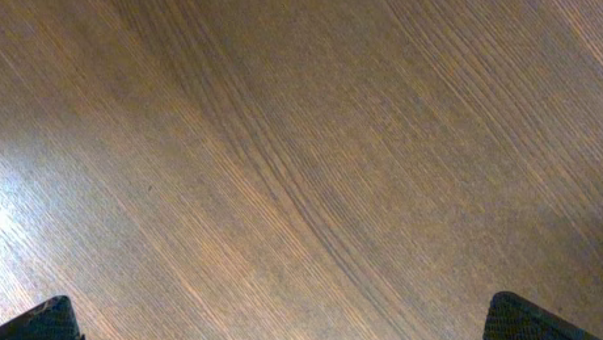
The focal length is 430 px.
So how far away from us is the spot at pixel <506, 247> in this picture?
13.7 in.
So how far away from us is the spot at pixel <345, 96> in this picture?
13.7 in.
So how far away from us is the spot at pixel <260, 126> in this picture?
13.6 in.
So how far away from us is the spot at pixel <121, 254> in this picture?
13.6 in.
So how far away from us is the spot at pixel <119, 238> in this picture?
13.6 in.
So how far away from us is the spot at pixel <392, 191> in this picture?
13.7 in.
